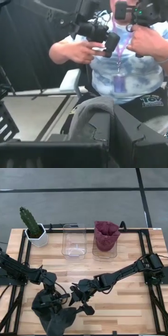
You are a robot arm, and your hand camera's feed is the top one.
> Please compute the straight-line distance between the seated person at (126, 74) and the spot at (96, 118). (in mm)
682 mm
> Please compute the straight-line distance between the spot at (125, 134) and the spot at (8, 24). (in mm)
2335 mm
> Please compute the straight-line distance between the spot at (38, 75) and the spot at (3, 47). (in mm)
620 mm
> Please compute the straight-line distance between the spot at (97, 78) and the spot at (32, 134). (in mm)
1212 mm
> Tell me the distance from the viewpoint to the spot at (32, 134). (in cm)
169.0 cm
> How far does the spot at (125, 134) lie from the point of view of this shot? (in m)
0.068 m
